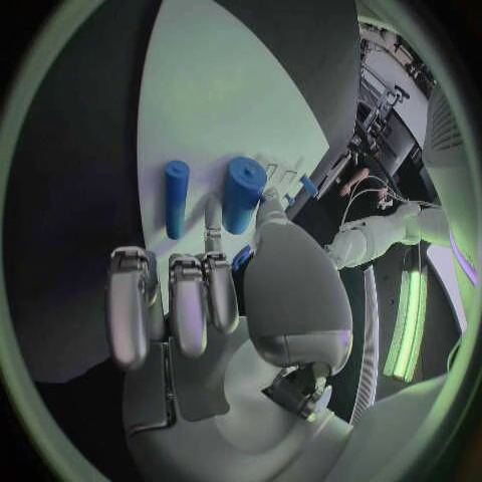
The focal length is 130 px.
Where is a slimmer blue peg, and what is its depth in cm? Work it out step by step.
Location: (176, 197)
Endpoints: (177, 161), (177, 239)
Size in the image = 239 − 161 = 78 px
Actual size ≈ 4.7 cm
Distance from the camera = focal length × actual size ÷ size in the image = 130 × 4.7 ÷ 78 = 7.8 cm
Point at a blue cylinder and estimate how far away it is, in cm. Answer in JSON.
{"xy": [241, 194], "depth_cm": 10.8}
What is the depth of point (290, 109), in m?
0.104
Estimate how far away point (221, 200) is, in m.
0.138
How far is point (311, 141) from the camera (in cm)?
18.2
